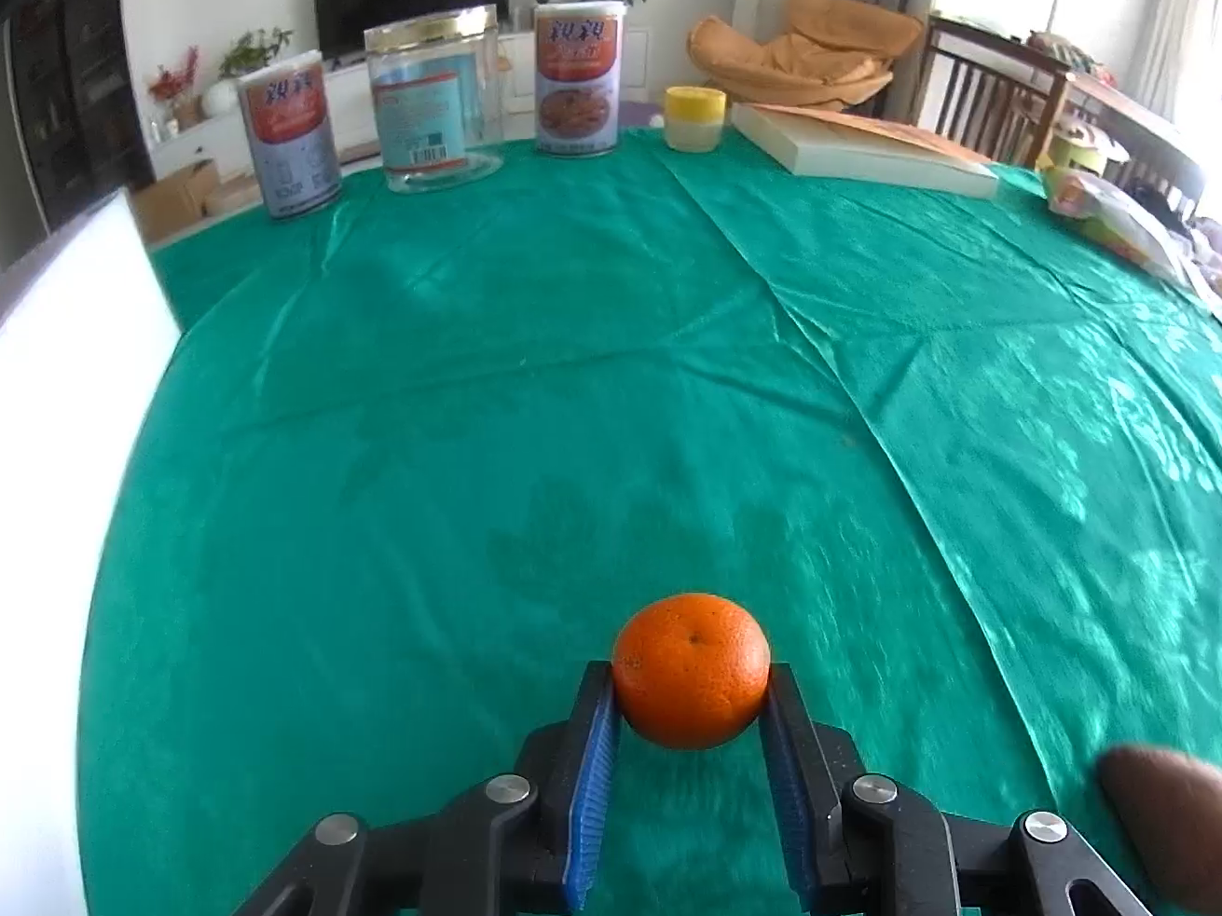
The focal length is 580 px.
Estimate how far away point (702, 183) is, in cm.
33.0
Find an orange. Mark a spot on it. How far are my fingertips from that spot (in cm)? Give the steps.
Where the fingertips would meet: at (684, 682), depth: about 13.1 cm
Orange: at (690, 662), depth: about 10.8 cm
Ahead = object depth - fingertip depth = 10.8 - 13.1 = -2.3 cm
Right of the fingertips: about 0.1 cm
Down from the fingertips: about -1.0 cm
Total distance = sqrt(ahead^2 + right^2 + down^2) = sqrt((-2.3)^2 + 0.1^2 + (-1.0)^2) = 2.5 cm
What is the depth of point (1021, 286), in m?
0.298
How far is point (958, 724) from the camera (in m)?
0.140
